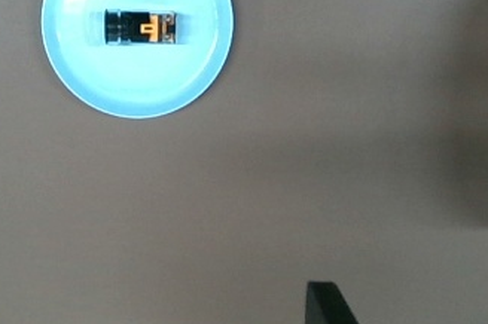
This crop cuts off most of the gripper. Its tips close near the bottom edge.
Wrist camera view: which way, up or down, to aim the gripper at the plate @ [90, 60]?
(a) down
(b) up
b

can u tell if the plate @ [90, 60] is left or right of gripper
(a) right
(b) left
b

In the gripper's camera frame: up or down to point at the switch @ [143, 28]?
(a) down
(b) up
b

